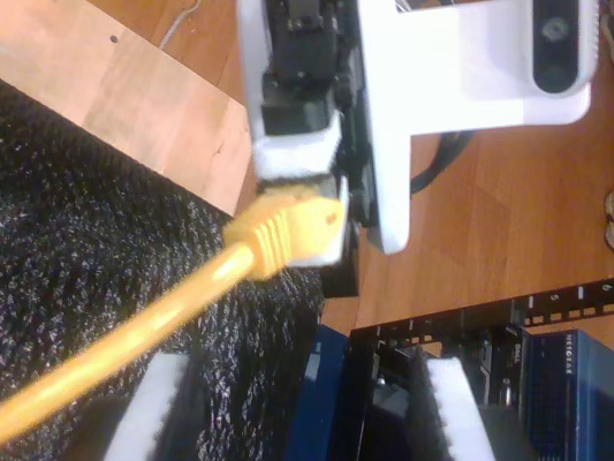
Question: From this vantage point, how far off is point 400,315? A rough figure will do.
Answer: Maybe 209 centimeters.

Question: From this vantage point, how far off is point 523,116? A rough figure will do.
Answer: Maybe 28 centimeters.

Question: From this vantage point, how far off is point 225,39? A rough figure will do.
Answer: Maybe 198 centimeters.

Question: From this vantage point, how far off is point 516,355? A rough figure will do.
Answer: Maybe 57 centimeters.

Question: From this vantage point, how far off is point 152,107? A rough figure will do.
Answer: Maybe 73 centimeters.

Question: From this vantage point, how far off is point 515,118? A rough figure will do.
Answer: Maybe 28 centimeters.

